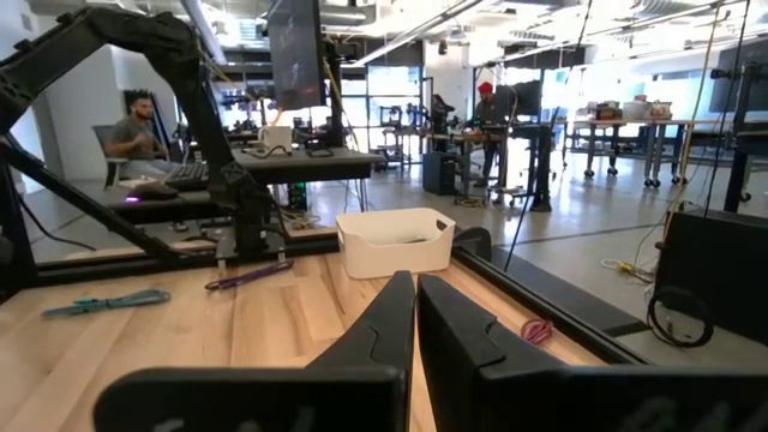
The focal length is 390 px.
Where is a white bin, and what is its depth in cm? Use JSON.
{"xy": [385, 252], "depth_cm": 63.8}
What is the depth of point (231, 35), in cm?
482.1
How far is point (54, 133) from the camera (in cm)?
494.5
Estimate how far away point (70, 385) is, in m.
0.40
